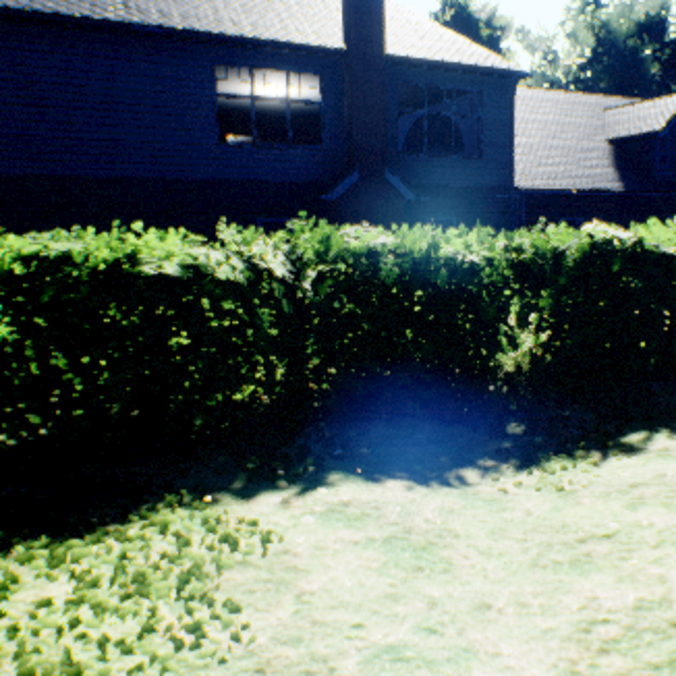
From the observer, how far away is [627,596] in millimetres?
4518

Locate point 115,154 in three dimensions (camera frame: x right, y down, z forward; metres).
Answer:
(-5.10, -4.33, 16.27)

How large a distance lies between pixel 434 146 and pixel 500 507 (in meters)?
26.1

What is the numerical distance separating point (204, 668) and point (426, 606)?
1.41 m

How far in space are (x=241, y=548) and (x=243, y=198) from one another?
44.1 ft

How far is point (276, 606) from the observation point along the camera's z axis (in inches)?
175

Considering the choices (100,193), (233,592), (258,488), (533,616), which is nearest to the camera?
(533,616)

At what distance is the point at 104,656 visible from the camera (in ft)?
13.2

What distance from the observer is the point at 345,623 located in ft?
13.7

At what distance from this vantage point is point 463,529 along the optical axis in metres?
5.53

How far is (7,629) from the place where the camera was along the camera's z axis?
4362 millimetres

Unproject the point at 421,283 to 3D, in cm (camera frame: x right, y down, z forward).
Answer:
(114, -74, 870)

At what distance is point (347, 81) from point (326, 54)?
85cm

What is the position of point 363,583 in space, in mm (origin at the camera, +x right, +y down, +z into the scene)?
(202, 1688, 4634)

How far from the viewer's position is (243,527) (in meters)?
5.61

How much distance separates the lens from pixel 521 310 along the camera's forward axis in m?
9.21

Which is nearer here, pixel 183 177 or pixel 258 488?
pixel 258 488

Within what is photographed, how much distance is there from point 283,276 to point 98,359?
86.6 inches

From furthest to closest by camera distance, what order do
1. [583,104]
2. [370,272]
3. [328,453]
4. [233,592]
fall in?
[583,104] → [370,272] → [328,453] → [233,592]

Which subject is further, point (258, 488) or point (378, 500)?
point (258, 488)

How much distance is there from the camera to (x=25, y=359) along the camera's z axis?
22.6 feet

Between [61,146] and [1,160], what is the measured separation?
4.06 ft

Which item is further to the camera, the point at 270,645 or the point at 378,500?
the point at 378,500
